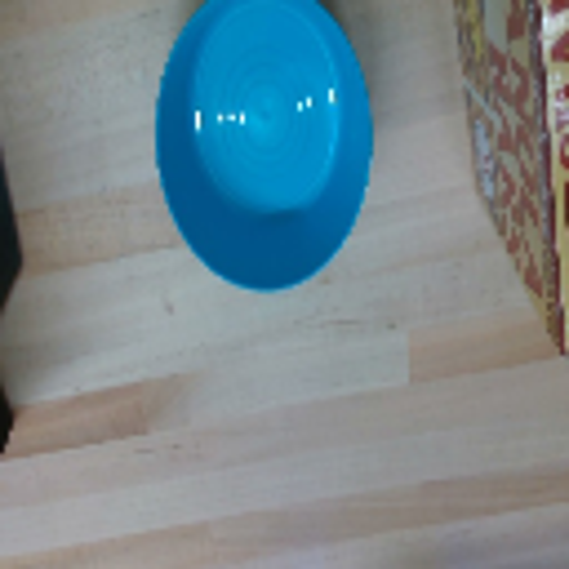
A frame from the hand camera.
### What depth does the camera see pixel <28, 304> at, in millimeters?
374 millimeters from the camera.

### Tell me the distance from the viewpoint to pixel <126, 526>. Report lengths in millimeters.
443 millimeters or so.

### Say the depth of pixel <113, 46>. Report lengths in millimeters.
Roughly 318 millimeters.

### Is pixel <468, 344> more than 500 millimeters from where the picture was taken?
no

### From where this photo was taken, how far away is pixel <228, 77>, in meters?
Depth: 0.327 meters.

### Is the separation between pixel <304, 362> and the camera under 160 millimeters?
no

